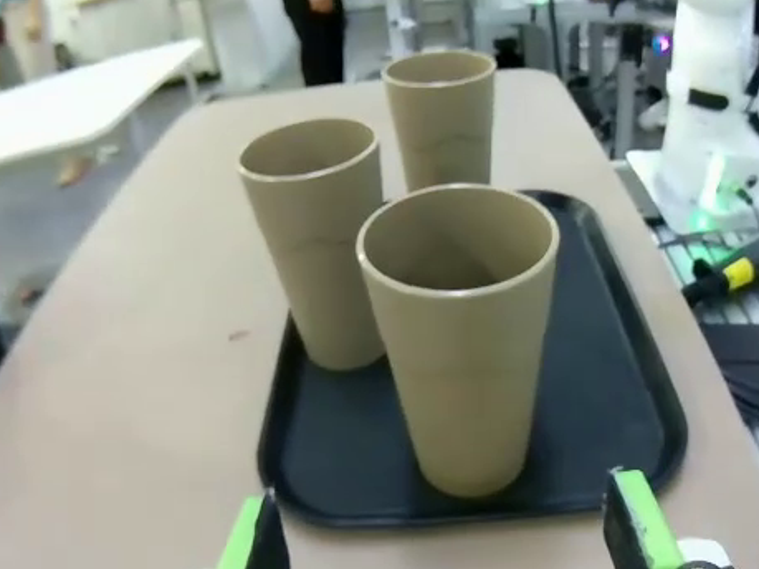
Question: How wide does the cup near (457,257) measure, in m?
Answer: 0.071

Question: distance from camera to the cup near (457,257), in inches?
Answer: 12.1

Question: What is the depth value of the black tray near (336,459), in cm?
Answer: 36.4

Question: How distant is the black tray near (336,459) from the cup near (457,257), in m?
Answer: 0.151

